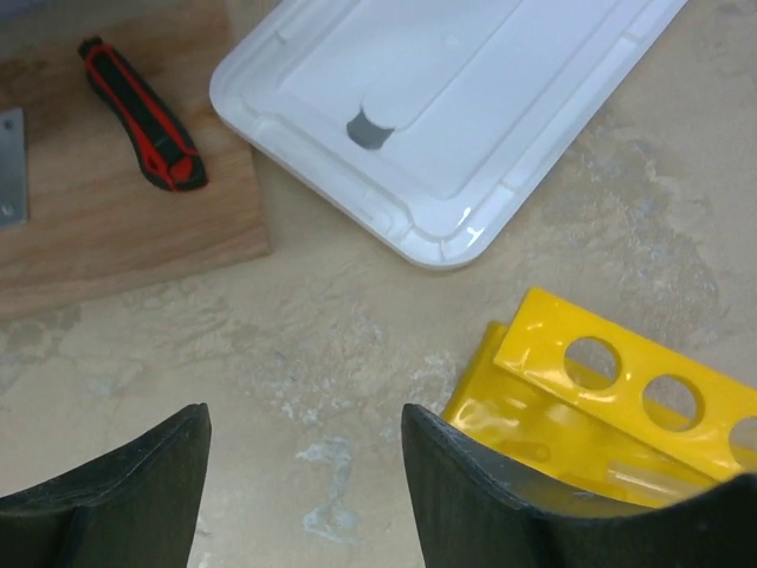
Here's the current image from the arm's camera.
how far ahead along the gripper direction is the lid
In m, please. 0.254
In this wrist-cam shot, is the lid on the left or the right side of the fingers? right
